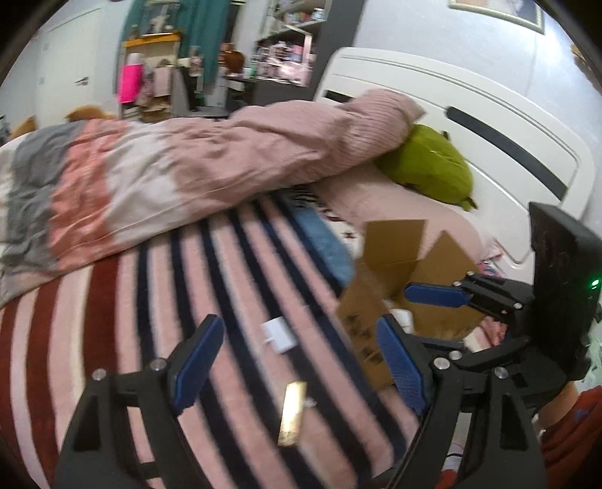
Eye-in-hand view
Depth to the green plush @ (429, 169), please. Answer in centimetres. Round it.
Roughly 57 centimetres.
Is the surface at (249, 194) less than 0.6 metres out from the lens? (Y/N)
Y.
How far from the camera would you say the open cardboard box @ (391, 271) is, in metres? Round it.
I'd estimate 0.35 metres.
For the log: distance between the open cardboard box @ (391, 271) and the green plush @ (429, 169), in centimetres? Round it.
roughly 42 centimetres
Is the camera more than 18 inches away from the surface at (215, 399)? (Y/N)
N.
